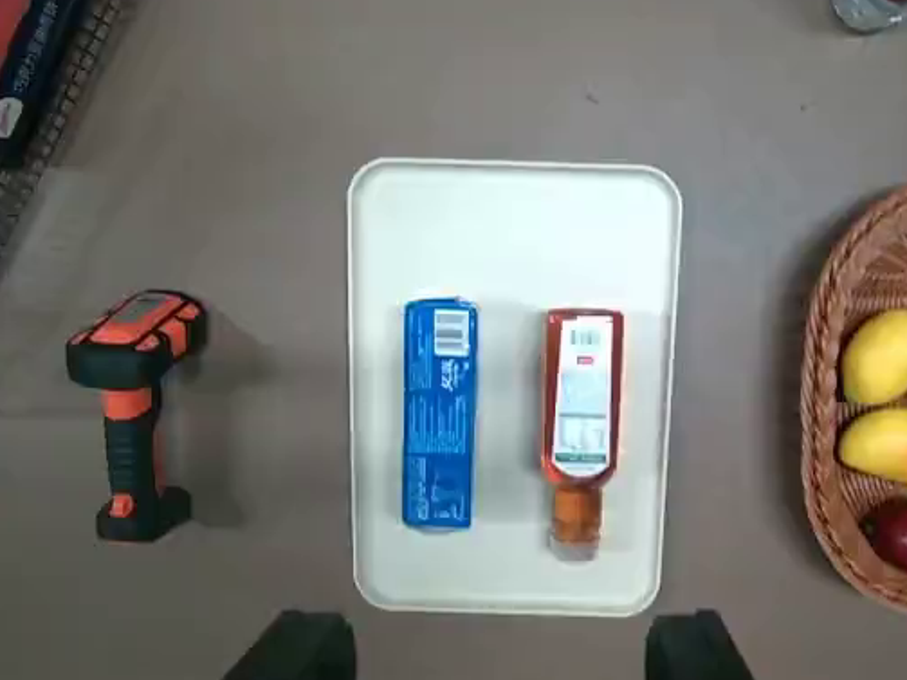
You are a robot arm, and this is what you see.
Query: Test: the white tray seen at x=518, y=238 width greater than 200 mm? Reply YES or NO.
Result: YES.
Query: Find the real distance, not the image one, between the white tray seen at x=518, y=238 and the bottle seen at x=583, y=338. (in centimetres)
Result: 11 cm.
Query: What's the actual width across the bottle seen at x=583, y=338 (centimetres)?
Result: 6 cm.
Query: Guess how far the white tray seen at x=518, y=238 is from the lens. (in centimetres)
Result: 56 cm.
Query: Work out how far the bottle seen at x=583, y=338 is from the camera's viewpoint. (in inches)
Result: 20 in.
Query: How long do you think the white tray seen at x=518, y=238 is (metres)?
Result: 0.38 m.
